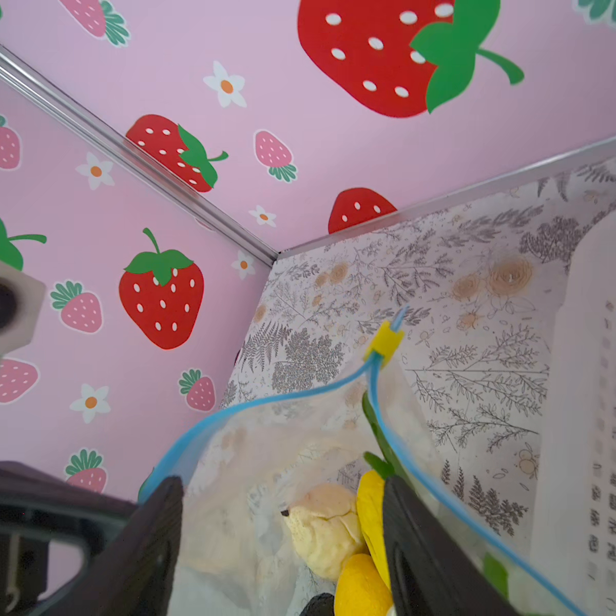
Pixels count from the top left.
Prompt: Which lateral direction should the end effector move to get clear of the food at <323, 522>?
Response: left

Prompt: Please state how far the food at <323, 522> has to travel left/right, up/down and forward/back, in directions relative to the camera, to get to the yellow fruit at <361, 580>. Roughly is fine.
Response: right: 2 cm, then down: 2 cm, then back: 4 cm

